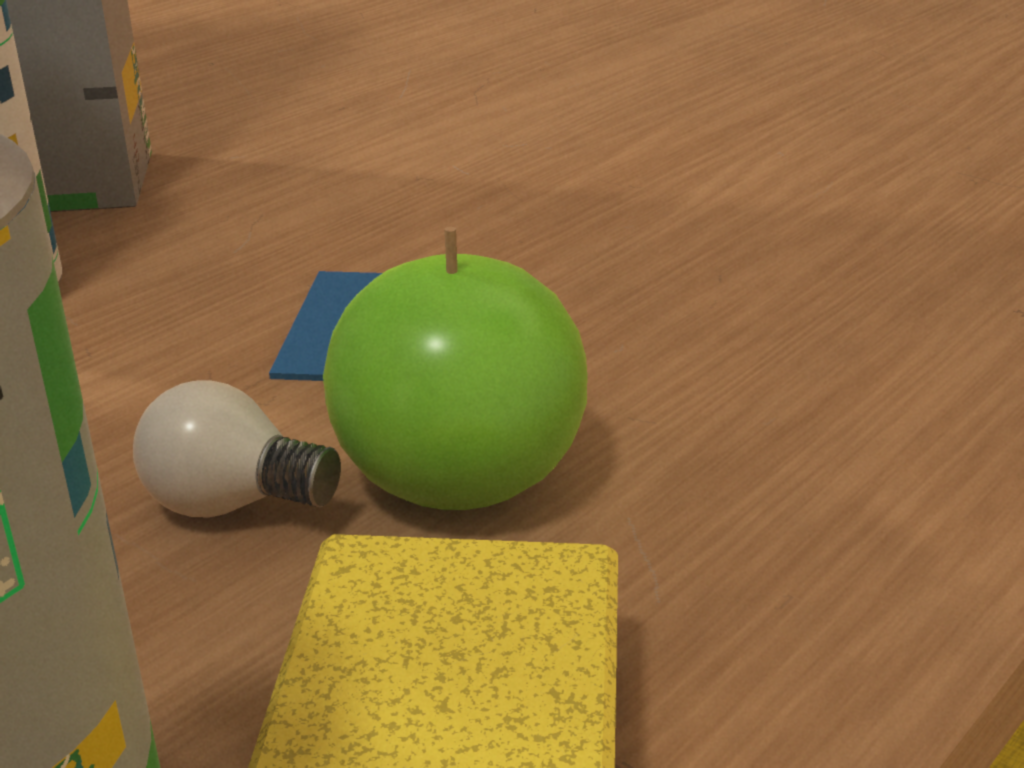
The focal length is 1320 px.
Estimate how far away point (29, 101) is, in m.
0.441
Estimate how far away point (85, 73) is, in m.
0.439
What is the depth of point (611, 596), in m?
0.243
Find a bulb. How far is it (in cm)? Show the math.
Position in the image: (225, 454)
Edges: (133, 448), (333, 448)
Size in pixels = 333 − 133 = 200 px
Physical size ≈ 4.5 cm
Distance from the camera = focal length × physical size / size in pixels = 1320 × 4.5 / 200 = 29.7 cm
